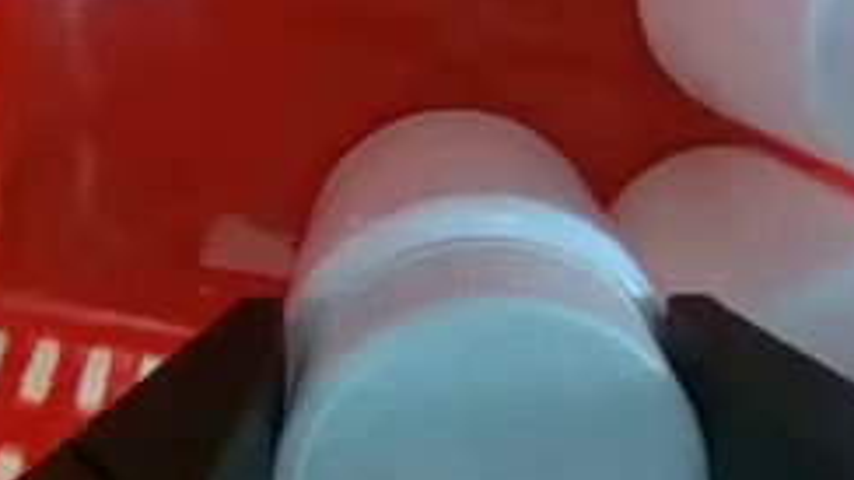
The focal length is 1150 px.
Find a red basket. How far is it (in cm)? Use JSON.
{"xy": [1, 113], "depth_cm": 15.0}
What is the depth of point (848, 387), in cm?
8.5
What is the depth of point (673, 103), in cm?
16.1
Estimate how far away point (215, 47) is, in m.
0.152
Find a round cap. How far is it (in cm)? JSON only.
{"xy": [491, 457], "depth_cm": 8.6}
